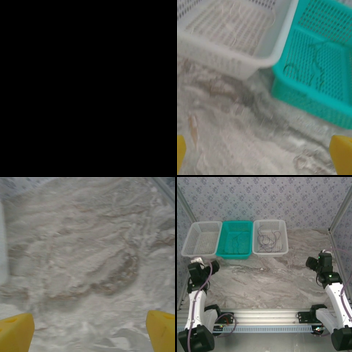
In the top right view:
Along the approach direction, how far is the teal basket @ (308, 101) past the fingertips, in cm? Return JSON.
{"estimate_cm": 14.6}

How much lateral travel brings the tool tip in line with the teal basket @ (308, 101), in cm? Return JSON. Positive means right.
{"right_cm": 8.9}

